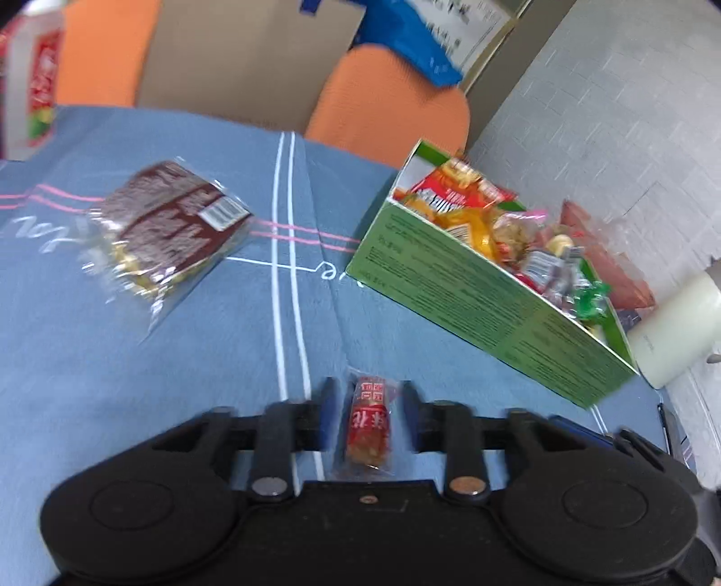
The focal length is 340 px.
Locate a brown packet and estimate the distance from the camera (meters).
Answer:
(169, 221), 0.160 meters

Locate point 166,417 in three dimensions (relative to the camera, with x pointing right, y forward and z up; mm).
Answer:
(-91, 124, -48)

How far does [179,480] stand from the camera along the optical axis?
0.057 metres

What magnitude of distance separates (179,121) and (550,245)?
0.404 m

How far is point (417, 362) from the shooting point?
0.219 meters

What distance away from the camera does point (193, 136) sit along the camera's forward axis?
0.270m

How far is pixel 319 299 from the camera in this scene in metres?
0.214

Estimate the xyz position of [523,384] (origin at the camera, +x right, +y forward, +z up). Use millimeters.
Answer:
(129, 259, -63)

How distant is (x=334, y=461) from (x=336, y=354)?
68 mm

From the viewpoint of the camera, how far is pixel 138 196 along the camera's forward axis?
15.4cm

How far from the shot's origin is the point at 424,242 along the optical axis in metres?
0.211

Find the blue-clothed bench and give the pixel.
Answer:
(203, 361)

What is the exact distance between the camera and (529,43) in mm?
714

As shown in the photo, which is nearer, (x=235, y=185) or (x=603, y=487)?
(x=603, y=487)

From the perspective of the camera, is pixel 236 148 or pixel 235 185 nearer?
pixel 235 185

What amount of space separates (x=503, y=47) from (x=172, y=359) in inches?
44.68

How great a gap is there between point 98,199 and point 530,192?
930 millimetres

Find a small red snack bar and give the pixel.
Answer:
(368, 428)

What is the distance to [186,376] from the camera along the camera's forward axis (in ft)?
0.463

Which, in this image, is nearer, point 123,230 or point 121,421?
point 121,421

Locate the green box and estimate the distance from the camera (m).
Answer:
(473,289), 0.225 m
